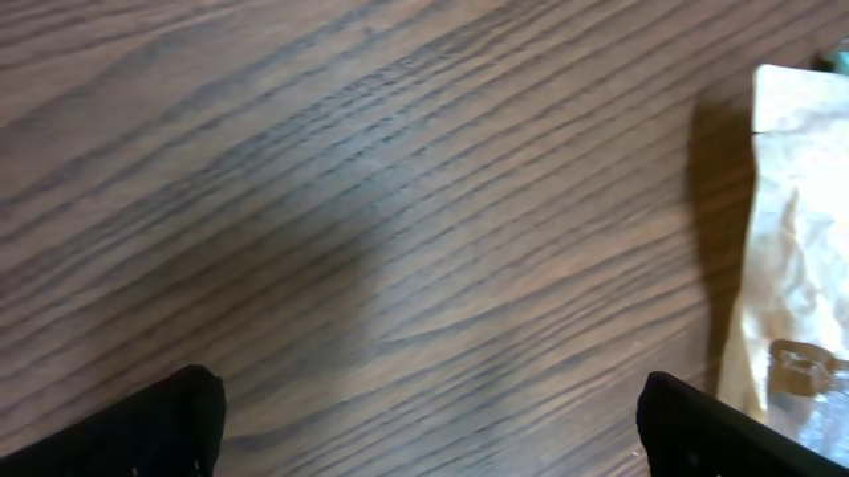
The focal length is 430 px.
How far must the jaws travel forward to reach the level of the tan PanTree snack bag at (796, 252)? 6.1 centimetres
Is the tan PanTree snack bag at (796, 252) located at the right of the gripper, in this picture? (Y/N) Y
